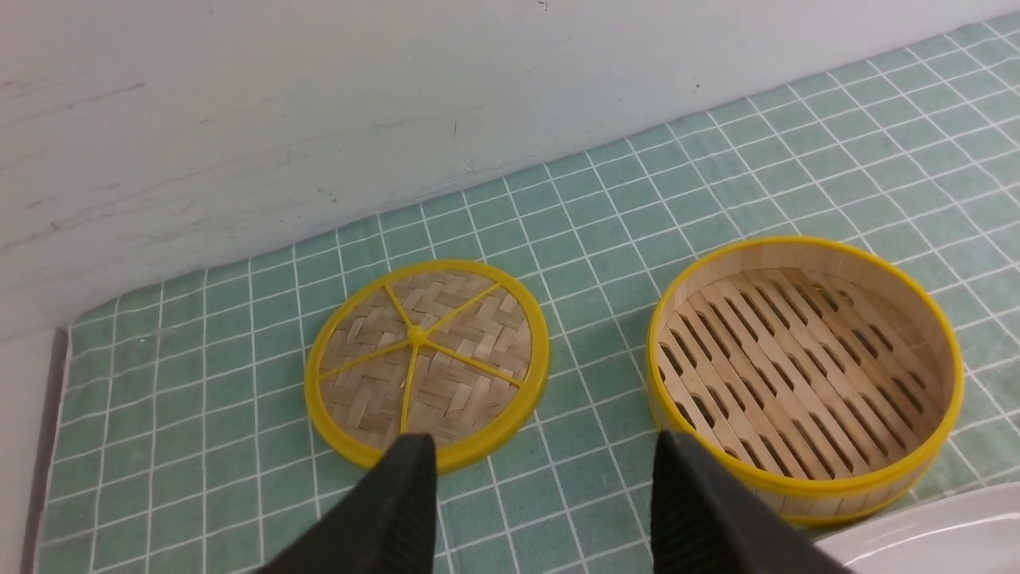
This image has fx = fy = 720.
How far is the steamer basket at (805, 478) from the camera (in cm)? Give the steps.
Physical size ≈ 23.1 cm
Edges: (678, 277), (933, 460)
Size in the image = √((933 − 678)² + (460 − 277)²) = 314 px
Distance from the camera = focal length × physical size / size in the image = 720 × 23.1 / 314 = 53.0 cm
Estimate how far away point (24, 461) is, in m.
0.69
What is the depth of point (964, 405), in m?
0.57
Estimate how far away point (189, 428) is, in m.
0.69
